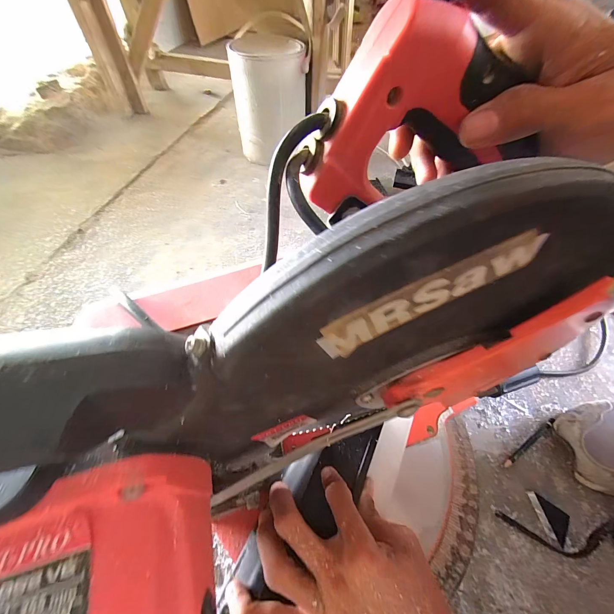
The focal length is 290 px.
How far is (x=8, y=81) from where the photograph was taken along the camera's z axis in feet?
3.289

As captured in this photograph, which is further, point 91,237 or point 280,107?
point 280,107

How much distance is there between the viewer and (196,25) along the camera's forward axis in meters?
1.245

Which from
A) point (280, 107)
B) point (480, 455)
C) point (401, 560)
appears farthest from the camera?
point (280, 107)

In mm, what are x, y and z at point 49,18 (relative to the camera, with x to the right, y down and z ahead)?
(-773, -868, 857)

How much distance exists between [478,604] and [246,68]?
0.920m

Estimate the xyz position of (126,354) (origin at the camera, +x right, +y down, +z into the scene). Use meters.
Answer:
(-0.060, 0.015, 0.098)

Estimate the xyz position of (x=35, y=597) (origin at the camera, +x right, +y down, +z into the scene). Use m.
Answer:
(-0.095, 0.101, 0.107)

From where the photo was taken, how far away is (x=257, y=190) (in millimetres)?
713

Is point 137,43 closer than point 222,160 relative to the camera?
No

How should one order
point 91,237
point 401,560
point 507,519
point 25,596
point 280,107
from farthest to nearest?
1. point 280,107
2. point 91,237
3. point 507,519
4. point 401,560
5. point 25,596

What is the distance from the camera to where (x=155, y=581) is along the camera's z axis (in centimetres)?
12.2

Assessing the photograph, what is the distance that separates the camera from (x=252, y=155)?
2.503 ft

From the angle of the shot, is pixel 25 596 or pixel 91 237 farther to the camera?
pixel 91 237

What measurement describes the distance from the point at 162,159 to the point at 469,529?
957 millimetres

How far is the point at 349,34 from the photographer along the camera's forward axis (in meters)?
0.565

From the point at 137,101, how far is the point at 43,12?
34.3cm

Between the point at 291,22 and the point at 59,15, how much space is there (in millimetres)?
768

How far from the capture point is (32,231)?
594 mm

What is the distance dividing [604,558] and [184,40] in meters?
2.017

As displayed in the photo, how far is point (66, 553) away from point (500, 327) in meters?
0.224

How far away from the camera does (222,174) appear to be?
0.736 meters

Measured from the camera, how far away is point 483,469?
38.2 centimetres
